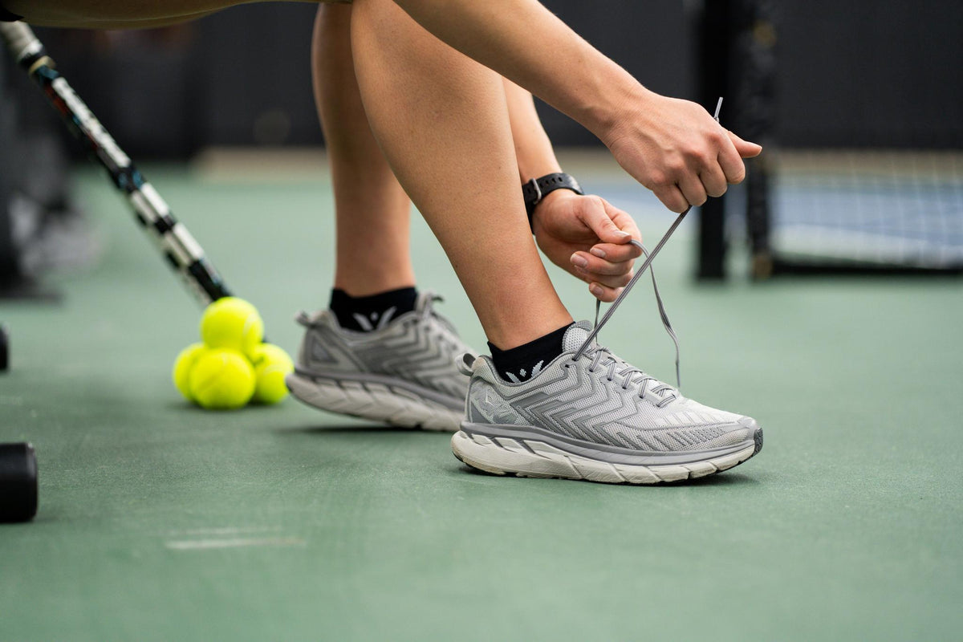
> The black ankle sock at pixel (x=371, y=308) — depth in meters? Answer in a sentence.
The camera is 1.75 m from the black ankle sock at pixel (x=371, y=308).
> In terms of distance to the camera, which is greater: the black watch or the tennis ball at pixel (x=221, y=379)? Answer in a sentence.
The tennis ball is further away.
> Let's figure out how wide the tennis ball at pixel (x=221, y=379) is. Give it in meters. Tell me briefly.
About 0.07 m.
